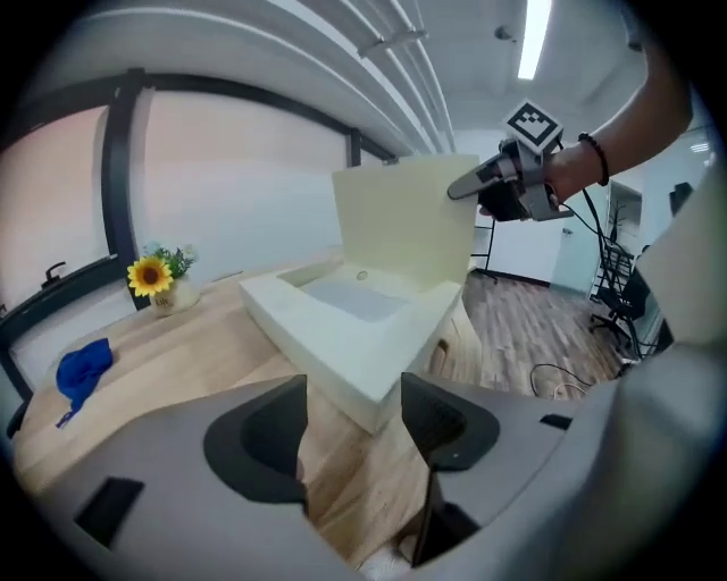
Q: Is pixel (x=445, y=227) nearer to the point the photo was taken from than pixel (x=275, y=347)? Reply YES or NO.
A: NO
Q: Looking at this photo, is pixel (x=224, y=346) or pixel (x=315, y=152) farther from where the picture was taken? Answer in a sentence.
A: Pixel (x=315, y=152) is the more distant one.
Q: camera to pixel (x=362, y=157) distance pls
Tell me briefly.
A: 1491 mm.
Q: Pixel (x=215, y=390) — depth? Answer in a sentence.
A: The depth is 142 mm.
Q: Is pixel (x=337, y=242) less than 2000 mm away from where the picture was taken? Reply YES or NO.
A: YES
